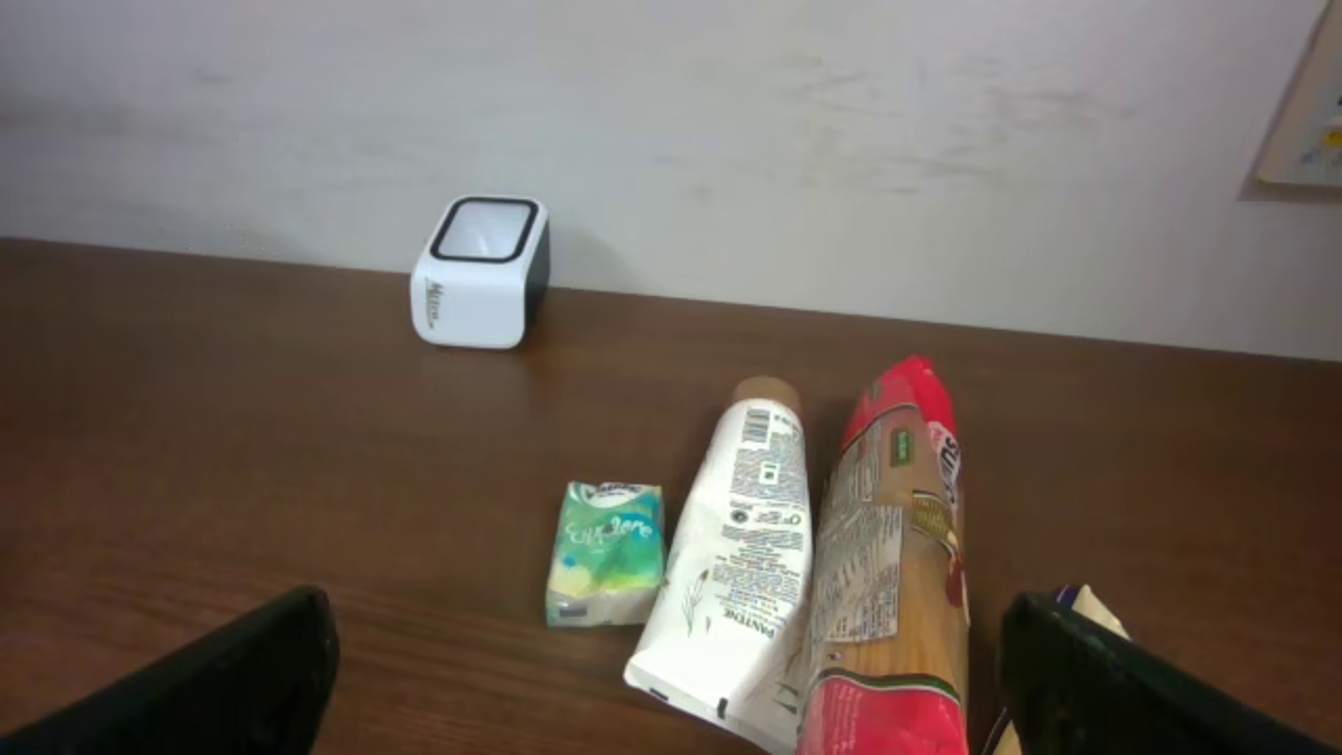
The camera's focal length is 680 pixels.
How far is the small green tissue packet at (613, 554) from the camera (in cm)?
30.6
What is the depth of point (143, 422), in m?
0.437
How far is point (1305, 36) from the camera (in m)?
0.453
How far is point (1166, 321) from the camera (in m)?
0.567
